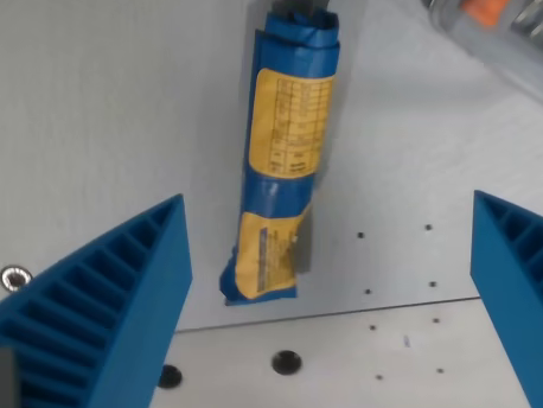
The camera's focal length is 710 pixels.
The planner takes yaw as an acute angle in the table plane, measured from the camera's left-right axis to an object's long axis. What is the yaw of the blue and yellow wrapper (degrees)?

about 83°

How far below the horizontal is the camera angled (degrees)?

about 62°

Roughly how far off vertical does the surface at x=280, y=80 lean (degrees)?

about 69°

